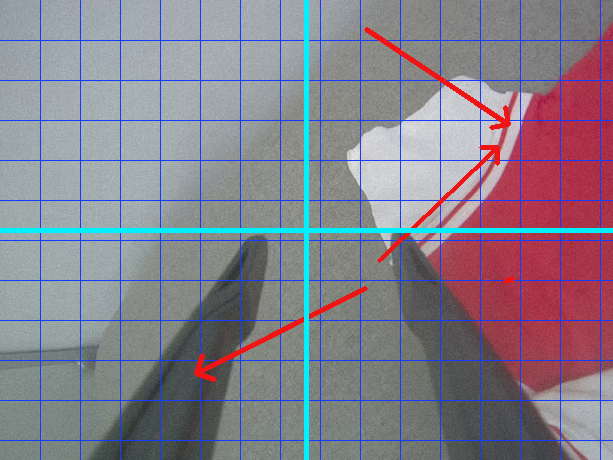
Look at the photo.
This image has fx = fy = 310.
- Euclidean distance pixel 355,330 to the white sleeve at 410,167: 14.3 centimeters.
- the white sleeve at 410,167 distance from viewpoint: 25.6 centimeters.
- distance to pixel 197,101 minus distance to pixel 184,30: 6.7 centimeters.
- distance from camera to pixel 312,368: 26.2 centimeters.
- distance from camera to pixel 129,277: 62.4 centimeters.
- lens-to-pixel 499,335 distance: 20.2 centimeters.
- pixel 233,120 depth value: 50.0 centimeters.
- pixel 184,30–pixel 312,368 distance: 40.9 centimeters.
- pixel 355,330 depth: 25.1 centimeters.
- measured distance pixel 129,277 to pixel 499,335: 62.4 centimeters.
